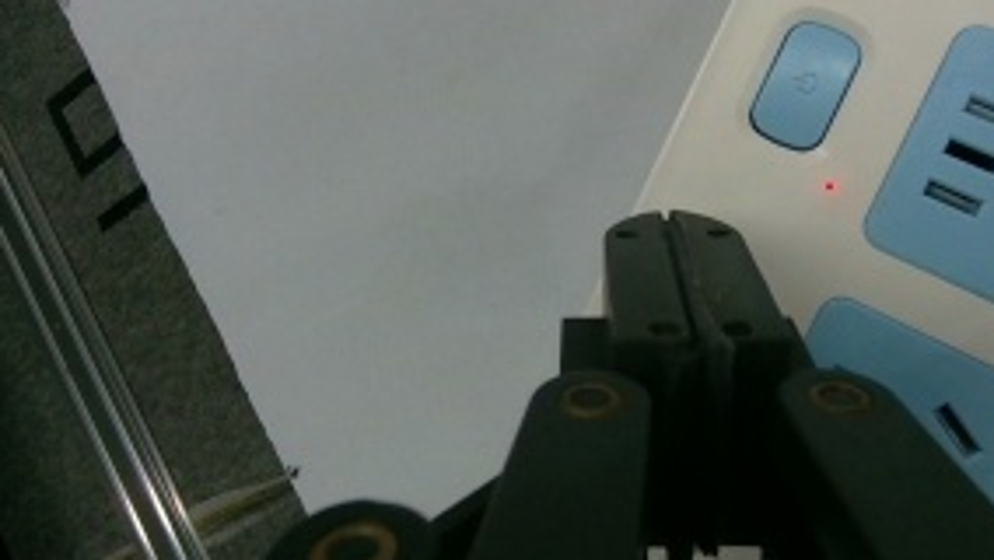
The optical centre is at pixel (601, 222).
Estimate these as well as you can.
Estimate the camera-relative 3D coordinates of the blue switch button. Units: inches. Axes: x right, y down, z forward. [1.2, -0.8, 4.4]
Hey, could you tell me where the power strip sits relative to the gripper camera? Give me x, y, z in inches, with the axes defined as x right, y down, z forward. [2.1, -0.4, 4.1]
